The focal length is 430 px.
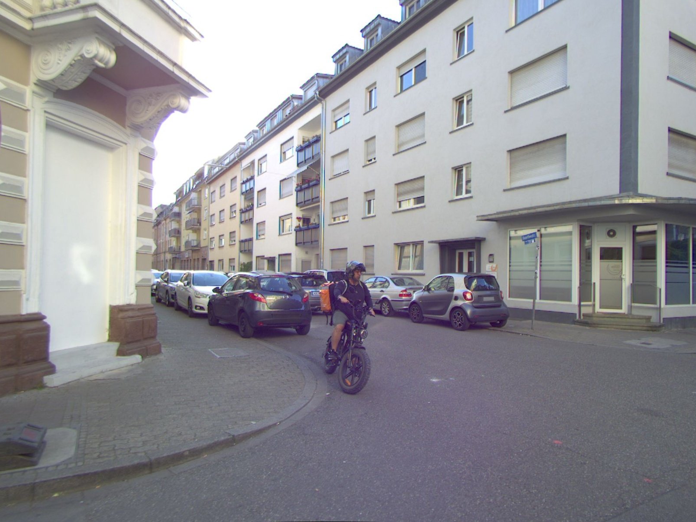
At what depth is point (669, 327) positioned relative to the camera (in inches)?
484

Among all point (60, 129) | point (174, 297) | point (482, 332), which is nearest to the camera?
point (60, 129)

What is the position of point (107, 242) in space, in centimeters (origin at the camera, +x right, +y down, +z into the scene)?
(-385, -29, 668)

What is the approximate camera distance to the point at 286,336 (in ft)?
31.3

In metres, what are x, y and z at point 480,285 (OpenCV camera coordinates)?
(3.63, 0.65, 12.03)

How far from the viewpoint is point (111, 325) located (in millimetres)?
6651

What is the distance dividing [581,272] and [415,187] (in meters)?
8.17

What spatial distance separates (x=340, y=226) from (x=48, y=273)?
780 inches

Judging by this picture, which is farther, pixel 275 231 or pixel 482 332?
pixel 275 231

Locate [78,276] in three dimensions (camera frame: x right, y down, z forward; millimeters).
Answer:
(-4028, 224, 6213)

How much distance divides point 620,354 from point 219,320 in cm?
917

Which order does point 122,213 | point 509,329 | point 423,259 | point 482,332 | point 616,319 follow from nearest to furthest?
point 122,213 < point 482,332 < point 509,329 < point 616,319 < point 423,259

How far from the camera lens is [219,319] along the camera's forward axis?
11997 mm

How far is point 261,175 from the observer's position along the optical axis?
1445 inches

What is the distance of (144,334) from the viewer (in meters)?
7.05

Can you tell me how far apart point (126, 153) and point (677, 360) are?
10001mm

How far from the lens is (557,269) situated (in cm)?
1367

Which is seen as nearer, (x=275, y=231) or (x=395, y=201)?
(x=395, y=201)

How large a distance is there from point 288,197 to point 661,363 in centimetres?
2688

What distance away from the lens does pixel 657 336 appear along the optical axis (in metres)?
10.8

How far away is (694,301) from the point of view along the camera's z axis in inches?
544

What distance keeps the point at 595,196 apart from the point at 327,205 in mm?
16684

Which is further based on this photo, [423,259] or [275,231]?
[275,231]
